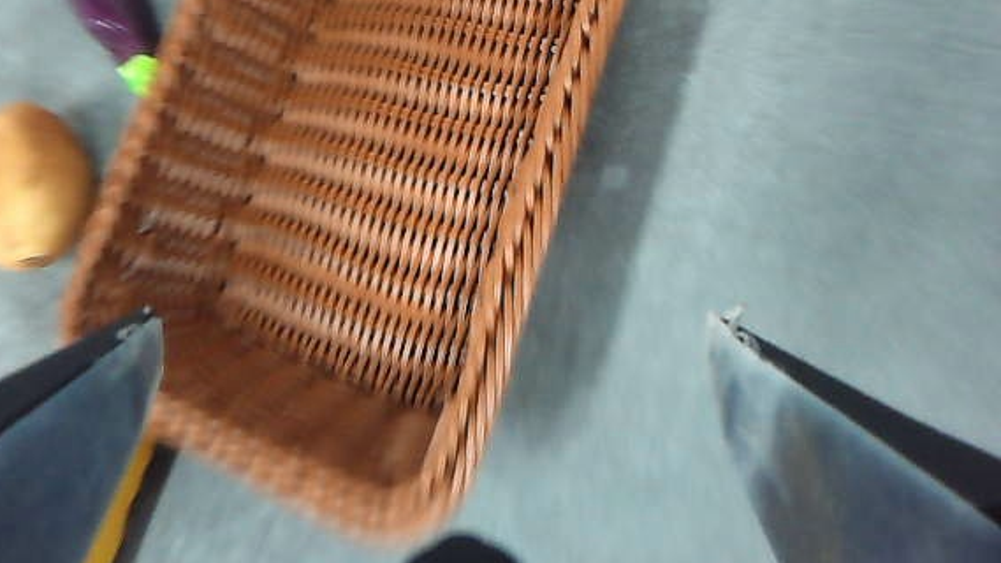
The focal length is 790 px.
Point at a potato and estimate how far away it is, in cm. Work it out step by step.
Position in the image: (21, 187)
Opposite edges: (21, 102), (21, 268)
Apparent size = 268 - 102 = 166 px
Real size ≈ 8.2 cm
Distance from the camera = focal length * real size / apparent size = 790 * 8.2 / 166 = 39.0 cm
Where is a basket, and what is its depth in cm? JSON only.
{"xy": [335, 187], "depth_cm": 35.3}
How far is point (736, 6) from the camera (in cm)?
31.6
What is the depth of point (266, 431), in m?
0.266
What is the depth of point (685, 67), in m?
0.317
